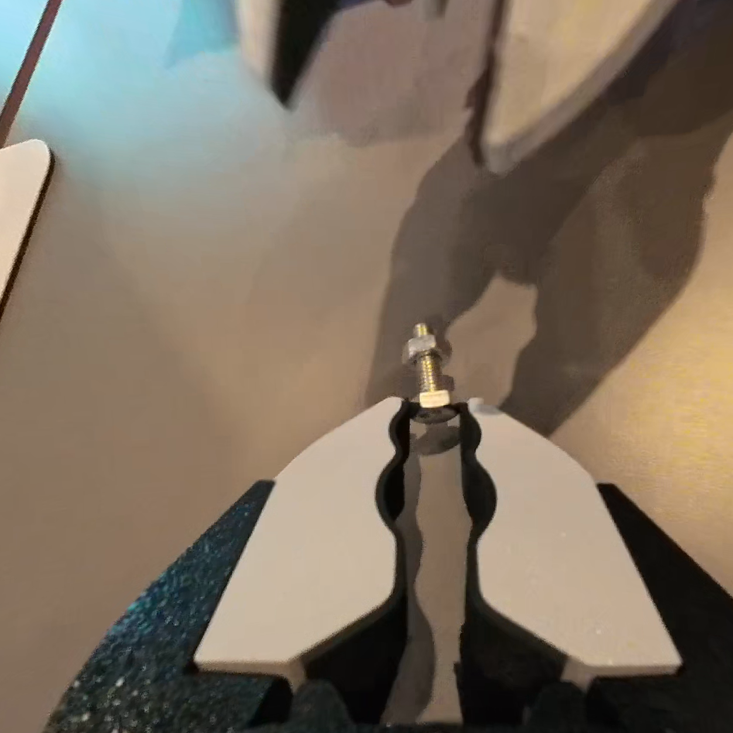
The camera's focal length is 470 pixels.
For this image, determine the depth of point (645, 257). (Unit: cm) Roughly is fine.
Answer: 15 centimeters, roughly.
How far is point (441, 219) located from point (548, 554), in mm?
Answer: Roughly 145 millimeters in a straight line.
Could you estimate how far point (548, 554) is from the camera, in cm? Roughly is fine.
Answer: Roughly 7 centimeters.
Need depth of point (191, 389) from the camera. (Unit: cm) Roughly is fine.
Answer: It's 21 centimeters away.
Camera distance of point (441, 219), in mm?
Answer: Roughly 189 millimeters from the viewpoint.
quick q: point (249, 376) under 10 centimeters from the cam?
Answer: no
